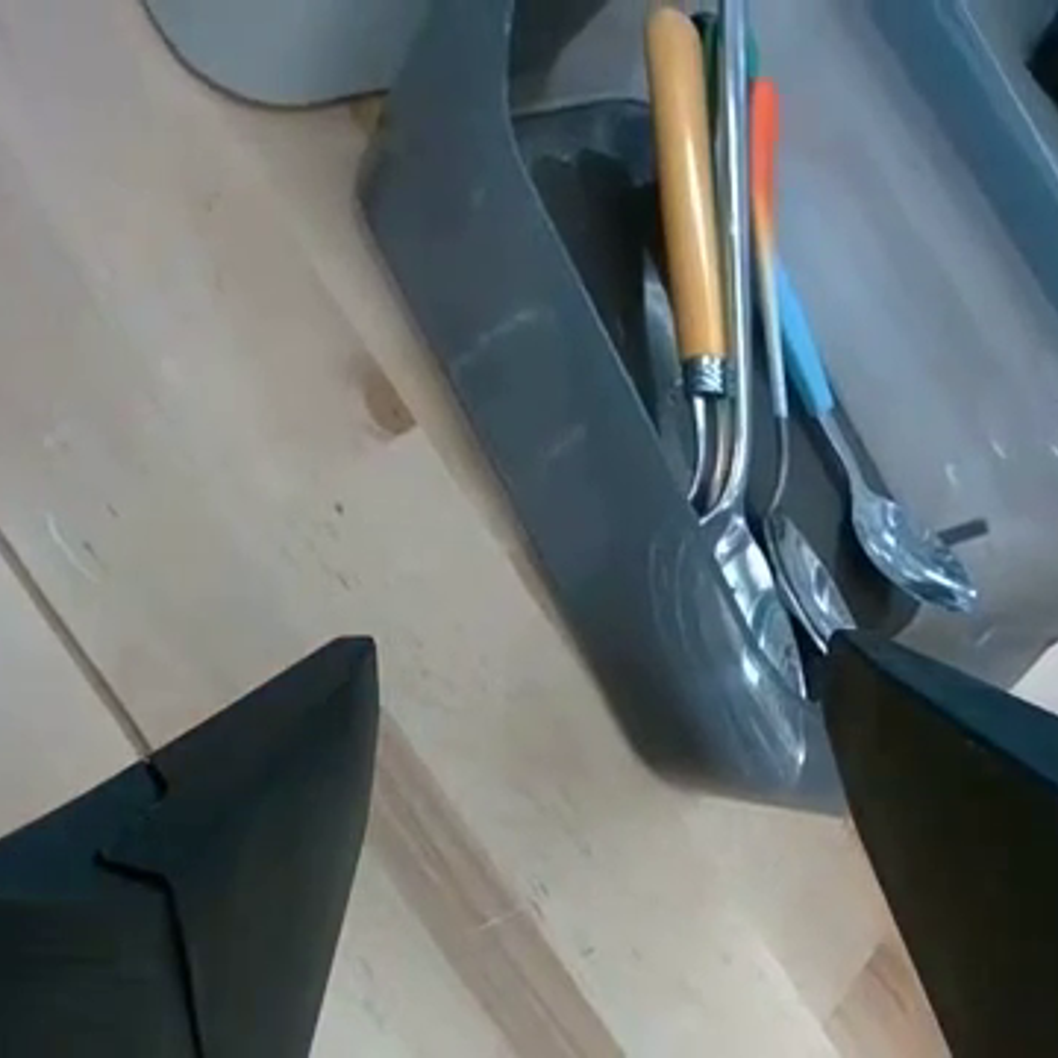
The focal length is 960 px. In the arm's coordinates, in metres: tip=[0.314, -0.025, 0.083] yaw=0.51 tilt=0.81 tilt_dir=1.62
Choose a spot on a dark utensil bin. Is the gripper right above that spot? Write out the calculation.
Dark utensil bin: pixel (598, 559)
Spot straight below the gripper: (377, 767)
Offset right in the image ~ 0.038 m
Offset up in the image ~ 0.043 m
Image right, in the arm's axes = (cos(yaw), sin(yaw)) = (cos(0.51), sin(0.51)) = (0.873, 0.488)
Image up, in the arm's axes = (-sin(yaw), cos(yaw)) = (-0.488, 0.873)
Move = offset right * image right + offset up * image up = 0.038 * (0.873, 0.488) + 0.043 * (-0.488, 0.873) = (0.012, 0.056) m
Goal = tip + move = (0.314, -0.025) + (0.012, 0.056) = (0.326, 0.031) m
Length of the move = sqrt(0.012**2 + 0.056**2) = 0.057 m
Lined up (within 0.02 m)? 0.057 >= 0.02, so no
